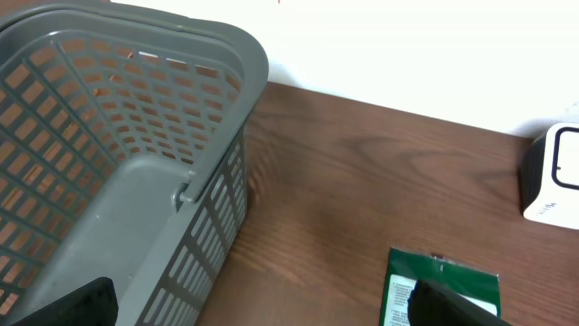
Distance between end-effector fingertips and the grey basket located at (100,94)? 436 mm
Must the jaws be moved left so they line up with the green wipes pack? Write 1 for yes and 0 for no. 0
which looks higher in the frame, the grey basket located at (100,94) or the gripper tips the grey basket located at (100,94)
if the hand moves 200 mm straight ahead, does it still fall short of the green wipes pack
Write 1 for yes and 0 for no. 1
